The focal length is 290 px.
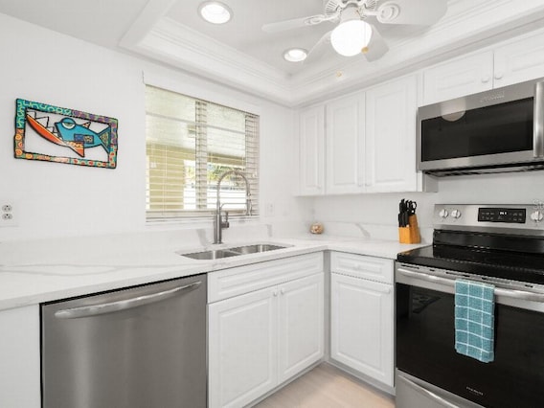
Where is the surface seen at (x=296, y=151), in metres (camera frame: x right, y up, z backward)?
(0.25, 0.52, -2.89)

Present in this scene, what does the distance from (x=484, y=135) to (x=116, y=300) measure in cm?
207

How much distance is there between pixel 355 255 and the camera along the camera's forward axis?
198 cm

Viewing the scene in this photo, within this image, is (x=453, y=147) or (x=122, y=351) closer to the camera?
(x=122, y=351)

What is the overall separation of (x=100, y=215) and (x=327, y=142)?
1.82 m

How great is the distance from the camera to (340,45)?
4.49ft

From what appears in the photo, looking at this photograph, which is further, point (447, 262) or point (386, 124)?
point (386, 124)

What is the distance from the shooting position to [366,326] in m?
1.90

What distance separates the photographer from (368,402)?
1.78 m

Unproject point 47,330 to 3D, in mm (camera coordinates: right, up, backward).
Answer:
(-800, -454, -1078)

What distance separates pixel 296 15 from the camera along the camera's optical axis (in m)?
1.85

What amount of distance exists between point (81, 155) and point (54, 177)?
0.18 metres

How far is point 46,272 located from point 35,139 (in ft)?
2.38

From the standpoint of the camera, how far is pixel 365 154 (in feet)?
7.54

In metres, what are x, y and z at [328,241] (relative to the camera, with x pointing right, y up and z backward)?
(0.46, -0.30, -2.33)

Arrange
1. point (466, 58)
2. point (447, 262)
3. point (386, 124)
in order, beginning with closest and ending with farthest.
point (447, 262) < point (466, 58) < point (386, 124)

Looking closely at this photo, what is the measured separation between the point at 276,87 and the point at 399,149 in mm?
1193

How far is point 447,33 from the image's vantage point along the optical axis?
1.70 meters

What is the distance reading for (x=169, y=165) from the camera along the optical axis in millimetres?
2121

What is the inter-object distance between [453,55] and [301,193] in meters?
1.57

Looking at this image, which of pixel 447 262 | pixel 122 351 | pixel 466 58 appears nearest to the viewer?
pixel 122 351

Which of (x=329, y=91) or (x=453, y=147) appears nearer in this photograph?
(x=453, y=147)

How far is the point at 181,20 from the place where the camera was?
74.2 inches
